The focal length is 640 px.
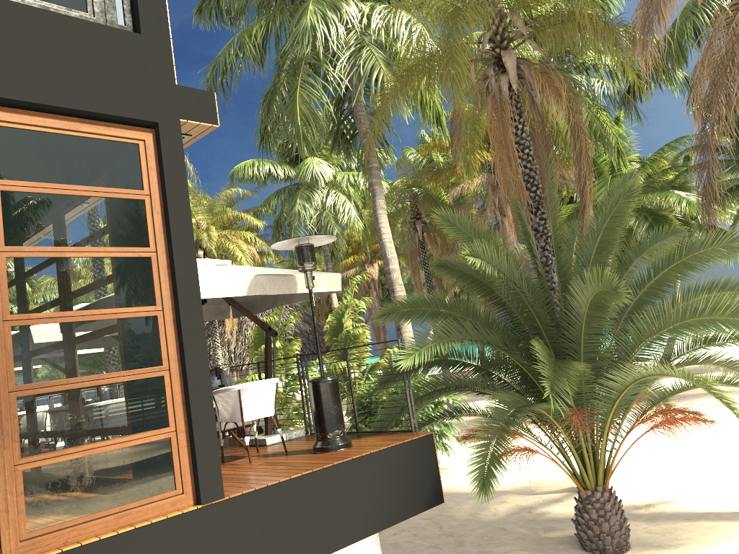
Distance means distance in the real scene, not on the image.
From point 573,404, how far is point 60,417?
550 cm

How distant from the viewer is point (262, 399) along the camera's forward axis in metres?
6.56

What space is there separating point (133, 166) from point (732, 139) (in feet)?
88.0

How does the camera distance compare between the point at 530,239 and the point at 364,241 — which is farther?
the point at 364,241

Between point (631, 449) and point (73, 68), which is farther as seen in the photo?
point (631, 449)

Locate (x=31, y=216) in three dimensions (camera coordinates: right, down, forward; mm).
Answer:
(-2278, -324, 4311)

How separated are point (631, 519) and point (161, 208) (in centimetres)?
732

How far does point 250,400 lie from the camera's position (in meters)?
6.48

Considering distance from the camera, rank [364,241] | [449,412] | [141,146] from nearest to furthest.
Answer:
[141,146] < [449,412] < [364,241]

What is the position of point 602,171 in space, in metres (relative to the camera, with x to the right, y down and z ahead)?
(10.23, -4.10, 28.04)

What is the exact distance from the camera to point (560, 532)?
8.44 meters

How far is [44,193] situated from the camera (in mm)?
4401

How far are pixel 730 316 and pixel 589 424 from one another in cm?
231

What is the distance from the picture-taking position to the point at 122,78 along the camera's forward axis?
489 cm

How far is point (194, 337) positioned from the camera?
488 centimetres

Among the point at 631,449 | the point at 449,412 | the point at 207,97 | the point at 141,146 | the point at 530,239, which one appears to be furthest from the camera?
the point at 631,449

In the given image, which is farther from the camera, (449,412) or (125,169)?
(449,412)

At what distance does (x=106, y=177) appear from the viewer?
4742 millimetres

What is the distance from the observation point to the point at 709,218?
7748 mm

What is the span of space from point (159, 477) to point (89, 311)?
1283 millimetres

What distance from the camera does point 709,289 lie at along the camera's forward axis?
796cm

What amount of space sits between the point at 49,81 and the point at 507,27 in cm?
826

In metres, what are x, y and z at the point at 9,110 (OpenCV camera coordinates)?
(-2.44, -1.04, 4.32)
